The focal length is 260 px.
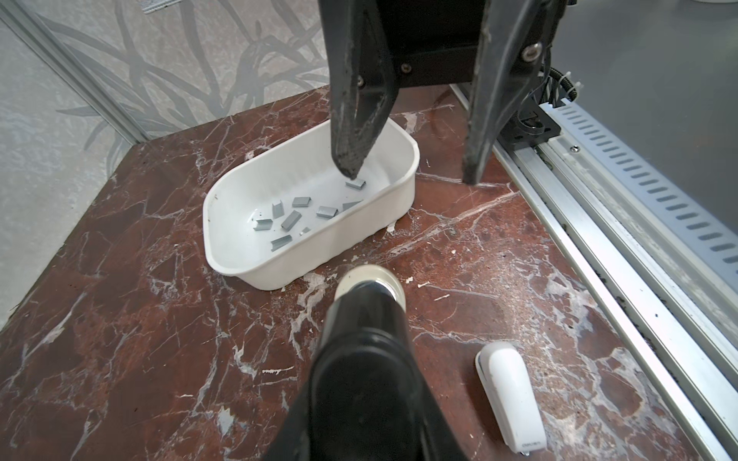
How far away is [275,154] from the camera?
1.129 feet

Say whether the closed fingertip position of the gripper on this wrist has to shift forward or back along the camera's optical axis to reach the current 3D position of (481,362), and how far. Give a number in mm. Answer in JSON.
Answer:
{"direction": "forward", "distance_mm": 96}

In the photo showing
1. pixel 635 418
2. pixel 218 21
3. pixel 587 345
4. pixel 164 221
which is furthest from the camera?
pixel 218 21

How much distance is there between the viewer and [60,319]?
0.343 meters

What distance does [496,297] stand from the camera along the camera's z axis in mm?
239

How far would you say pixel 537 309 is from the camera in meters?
0.226

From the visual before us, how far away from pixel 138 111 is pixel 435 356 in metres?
0.825

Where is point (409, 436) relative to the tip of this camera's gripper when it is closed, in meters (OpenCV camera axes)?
(0.010, -0.006, -0.034)

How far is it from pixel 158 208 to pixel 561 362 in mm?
575

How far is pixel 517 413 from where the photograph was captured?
165 millimetres

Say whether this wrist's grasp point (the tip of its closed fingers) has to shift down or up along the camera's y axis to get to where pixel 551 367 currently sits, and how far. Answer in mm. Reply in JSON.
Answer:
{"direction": "down", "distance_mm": 50}

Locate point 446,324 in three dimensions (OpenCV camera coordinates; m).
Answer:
(0.071, 0.081, 0.235)

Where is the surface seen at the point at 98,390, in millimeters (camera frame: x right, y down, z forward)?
(-284, 159, 273)

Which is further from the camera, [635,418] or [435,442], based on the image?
[635,418]

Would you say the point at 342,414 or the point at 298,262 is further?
the point at 298,262

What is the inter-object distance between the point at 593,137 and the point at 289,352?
420mm

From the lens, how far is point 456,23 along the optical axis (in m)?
0.124

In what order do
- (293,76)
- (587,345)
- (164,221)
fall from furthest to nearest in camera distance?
(293,76) → (164,221) → (587,345)

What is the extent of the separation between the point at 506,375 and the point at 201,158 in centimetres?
57.4

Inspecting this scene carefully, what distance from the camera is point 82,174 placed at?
1.752ft

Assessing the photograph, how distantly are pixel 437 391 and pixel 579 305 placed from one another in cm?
13.9

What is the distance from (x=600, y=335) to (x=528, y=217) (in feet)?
0.384

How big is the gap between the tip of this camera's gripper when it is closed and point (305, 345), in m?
0.178

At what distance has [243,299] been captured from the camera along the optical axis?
0.298 m

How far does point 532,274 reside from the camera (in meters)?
0.244

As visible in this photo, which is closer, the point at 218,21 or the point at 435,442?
the point at 435,442

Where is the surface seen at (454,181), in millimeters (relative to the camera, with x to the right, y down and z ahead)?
(110, -57, 330)
